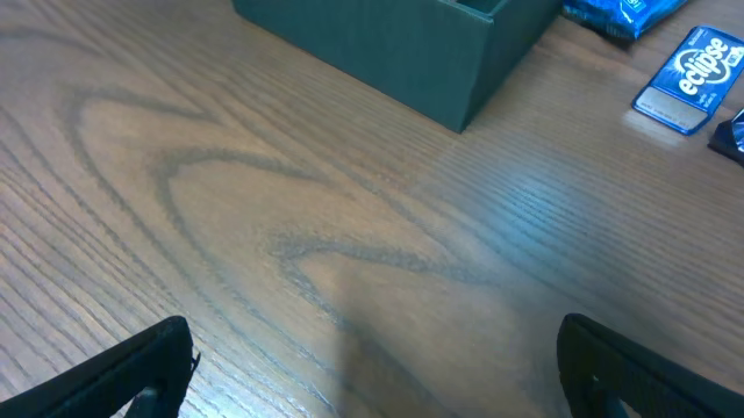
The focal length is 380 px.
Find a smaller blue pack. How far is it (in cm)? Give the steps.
Position in the image: (682, 94)
Opposite edges: (670, 59), (721, 101)
Size in pixels = √((721 − 670)² + (101 − 59)²) = 66 px
True size ≈ 3.8 cm
Depth = focal length × true size / size in pixels = 380 × 3.8 / 66 = 21.9 cm
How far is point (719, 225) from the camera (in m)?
0.20
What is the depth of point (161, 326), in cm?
8.5
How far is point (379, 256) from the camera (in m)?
0.20
